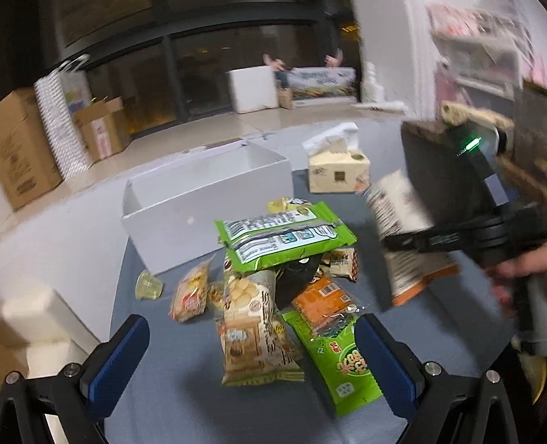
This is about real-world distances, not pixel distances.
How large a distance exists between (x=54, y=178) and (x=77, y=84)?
39.7 cm

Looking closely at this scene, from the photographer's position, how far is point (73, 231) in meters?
0.51

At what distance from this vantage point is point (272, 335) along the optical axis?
0.21 meters

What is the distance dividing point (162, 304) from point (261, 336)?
195 mm

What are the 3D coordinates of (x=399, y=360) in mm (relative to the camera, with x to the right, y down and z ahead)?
(46, 48, 71)

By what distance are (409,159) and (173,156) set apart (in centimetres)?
75.3

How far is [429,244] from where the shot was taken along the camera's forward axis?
177 mm

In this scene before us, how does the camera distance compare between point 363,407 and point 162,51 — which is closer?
point 363,407

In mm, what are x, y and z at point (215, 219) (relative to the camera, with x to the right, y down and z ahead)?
(-92, -4, 390)

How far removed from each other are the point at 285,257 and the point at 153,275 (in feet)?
0.84

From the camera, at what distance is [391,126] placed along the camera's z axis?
2.250ft

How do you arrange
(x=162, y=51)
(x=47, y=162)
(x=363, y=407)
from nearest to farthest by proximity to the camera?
(x=363, y=407) < (x=47, y=162) < (x=162, y=51)

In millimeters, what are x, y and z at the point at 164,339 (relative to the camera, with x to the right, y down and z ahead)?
(-140, 151, 273)

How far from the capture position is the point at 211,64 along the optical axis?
0.91 m

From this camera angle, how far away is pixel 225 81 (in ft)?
3.17

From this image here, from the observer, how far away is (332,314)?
255mm

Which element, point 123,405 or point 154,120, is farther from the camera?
point 154,120

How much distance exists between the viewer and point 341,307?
10.20 inches

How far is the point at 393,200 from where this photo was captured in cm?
26.8

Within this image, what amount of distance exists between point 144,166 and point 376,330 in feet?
1.89

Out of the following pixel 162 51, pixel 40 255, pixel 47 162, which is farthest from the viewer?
pixel 162 51

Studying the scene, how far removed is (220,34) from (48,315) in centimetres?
125.0

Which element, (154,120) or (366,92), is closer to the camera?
(366,92)
